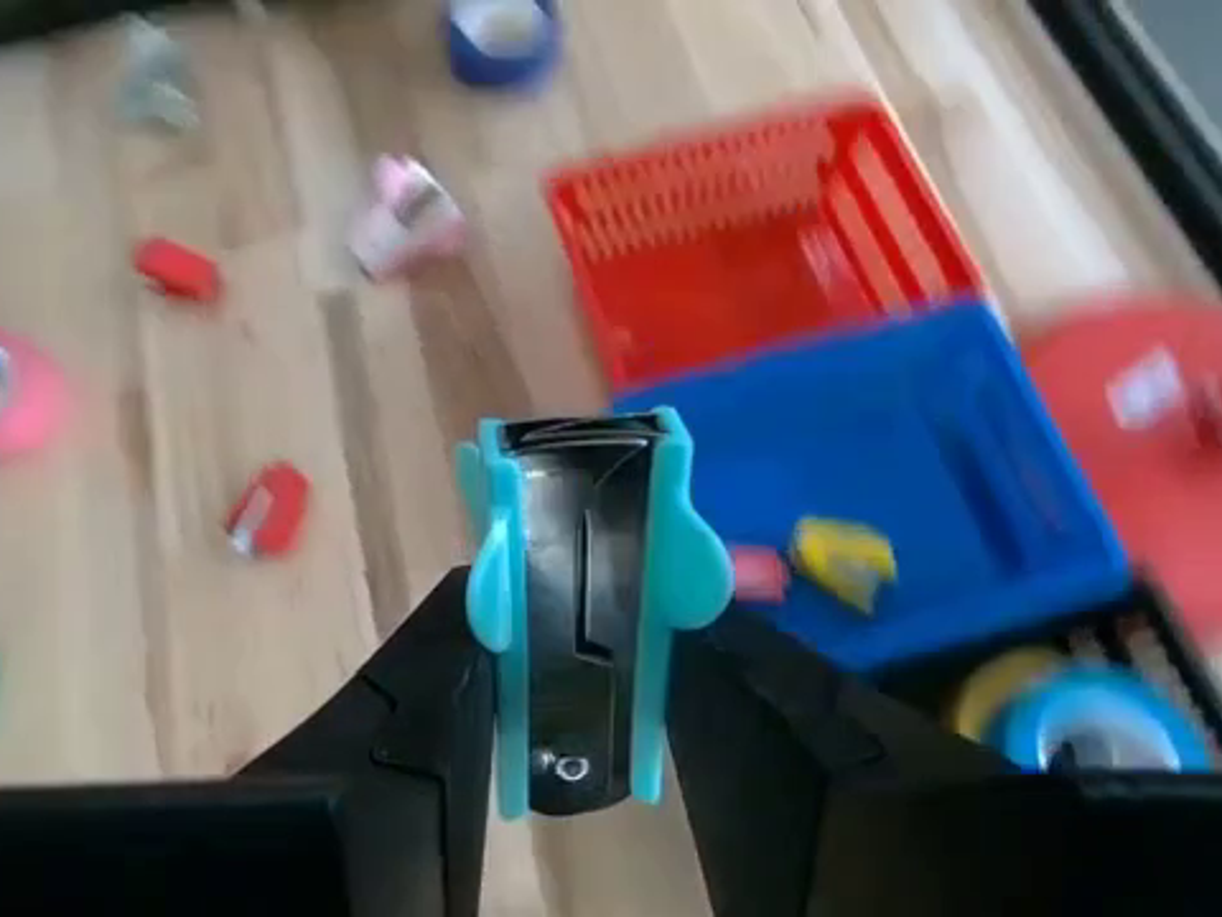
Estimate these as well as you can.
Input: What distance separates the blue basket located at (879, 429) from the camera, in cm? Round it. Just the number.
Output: 35
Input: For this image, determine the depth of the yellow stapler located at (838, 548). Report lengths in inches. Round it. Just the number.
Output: 13
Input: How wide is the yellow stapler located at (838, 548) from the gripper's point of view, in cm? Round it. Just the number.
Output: 4
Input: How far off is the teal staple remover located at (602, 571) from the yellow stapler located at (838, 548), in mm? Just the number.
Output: 254
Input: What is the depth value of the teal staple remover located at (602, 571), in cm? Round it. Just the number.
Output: 10
